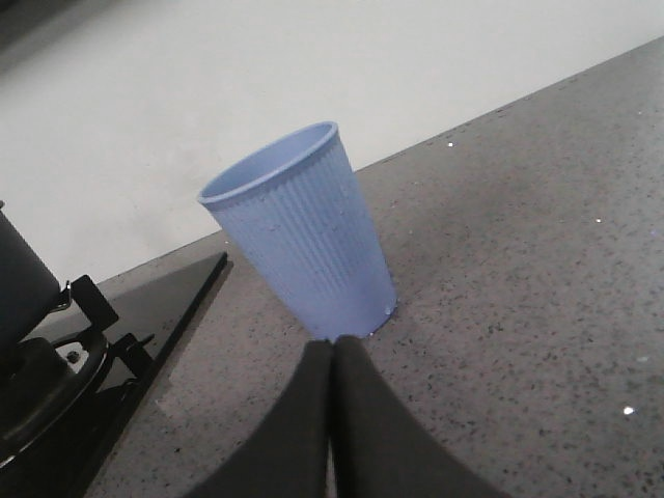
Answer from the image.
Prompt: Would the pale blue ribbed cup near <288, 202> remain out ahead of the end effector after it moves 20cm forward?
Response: No.

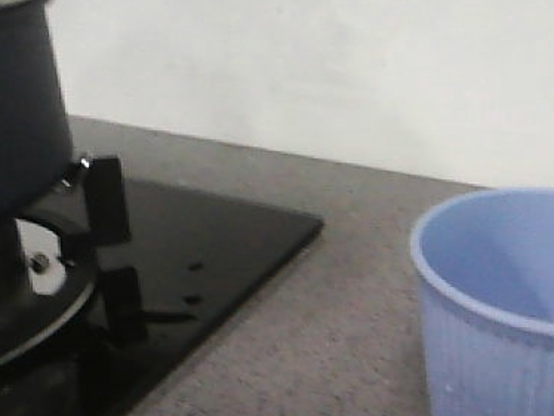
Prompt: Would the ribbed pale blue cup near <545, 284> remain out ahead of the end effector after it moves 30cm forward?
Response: No.

